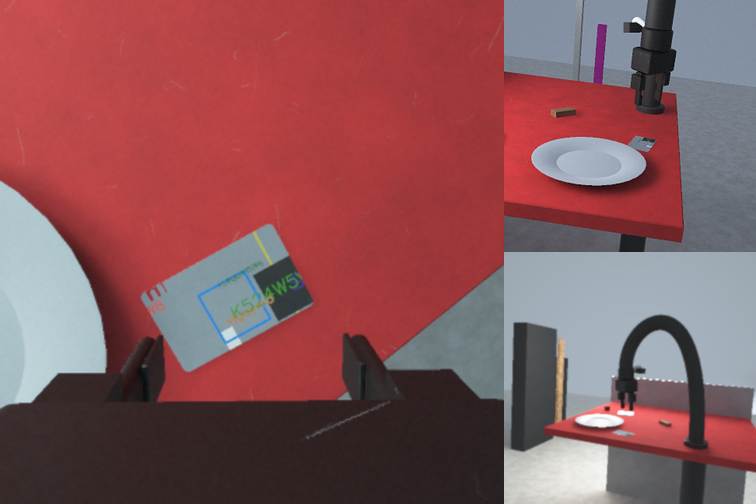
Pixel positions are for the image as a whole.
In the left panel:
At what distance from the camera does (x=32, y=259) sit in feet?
0.767

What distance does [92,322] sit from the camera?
237 mm

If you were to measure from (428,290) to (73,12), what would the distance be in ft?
0.818

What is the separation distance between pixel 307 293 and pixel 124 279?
0.105 m

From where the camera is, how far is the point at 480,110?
249 mm

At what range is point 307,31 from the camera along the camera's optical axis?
0.779 feet

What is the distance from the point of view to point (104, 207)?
0.244m

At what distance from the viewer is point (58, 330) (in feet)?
0.790

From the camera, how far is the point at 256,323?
25.7cm

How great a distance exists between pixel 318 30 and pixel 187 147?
95 mm

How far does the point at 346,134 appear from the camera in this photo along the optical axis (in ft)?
0.808

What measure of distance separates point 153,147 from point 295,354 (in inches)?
5.67

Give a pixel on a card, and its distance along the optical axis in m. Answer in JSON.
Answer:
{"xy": [227, 297], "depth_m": 0.254}

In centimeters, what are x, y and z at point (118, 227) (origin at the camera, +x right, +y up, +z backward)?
(-7.5, 1.4, -24.6)

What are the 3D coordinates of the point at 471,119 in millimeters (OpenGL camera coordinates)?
(123, 74, -249)
